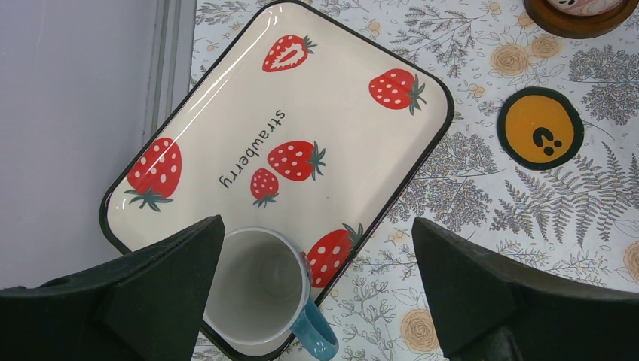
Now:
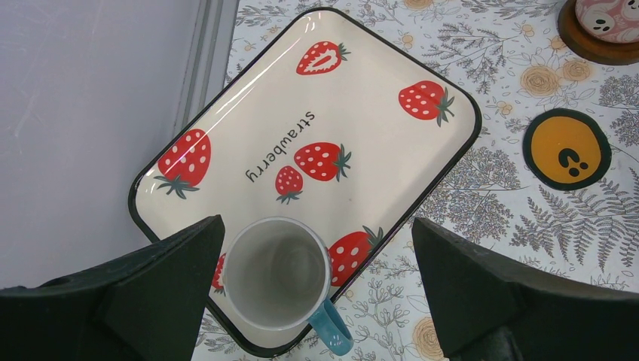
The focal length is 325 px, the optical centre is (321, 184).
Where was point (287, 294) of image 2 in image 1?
[271, 300]
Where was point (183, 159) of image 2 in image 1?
[153, 170]
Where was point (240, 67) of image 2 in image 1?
[203, 68]
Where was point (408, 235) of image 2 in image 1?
[391, 230]
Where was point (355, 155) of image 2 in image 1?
[329, 151]
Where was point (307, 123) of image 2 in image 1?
[278, 122]
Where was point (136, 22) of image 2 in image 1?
[87, 29]
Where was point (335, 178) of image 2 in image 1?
[311, 177]
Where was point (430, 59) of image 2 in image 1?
[399, 46]
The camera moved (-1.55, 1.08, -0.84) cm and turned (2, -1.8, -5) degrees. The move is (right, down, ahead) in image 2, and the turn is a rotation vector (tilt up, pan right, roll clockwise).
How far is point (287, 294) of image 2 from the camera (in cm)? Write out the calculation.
Same point in image 1: (271, 300)
Lens distortion: small
Corrected for the turn = (271, 300) rotated by (-2, 1.8, 5) degrees = (270, 308)
Disparity in x = 270 - 287 = -17 px
Pixels from centre = 270 - 321 = -51 px
Depth = (focal length * move right - pixels from centre * move ahead) / disparity = (325 * (-1.55) - (-51) * (-0.84)) / (-17) = (-503.75 - 42.84) / (-17) = -546.59 / (-17) = 32.2 cm
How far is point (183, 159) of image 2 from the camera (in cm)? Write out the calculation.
Same point in image 1: (153, 170)
Lens distortion: small
Corrected for the turn = (153, 170) rotated by (-2, 1.8, 5) degrees = (167, 168)
Disparity in x = 167 - 183 = -16 px
Pixels from centre = 167 - 321 = -154 px
Depth = (focal length * move right - pixels from centre * move ahead) / disparity = (325 * (-1.55) - (-154) * (-0.84)) / (-16) = (-503.75 - 129.36) / (-16) = -633.11 / (-16) = 39.6 cm
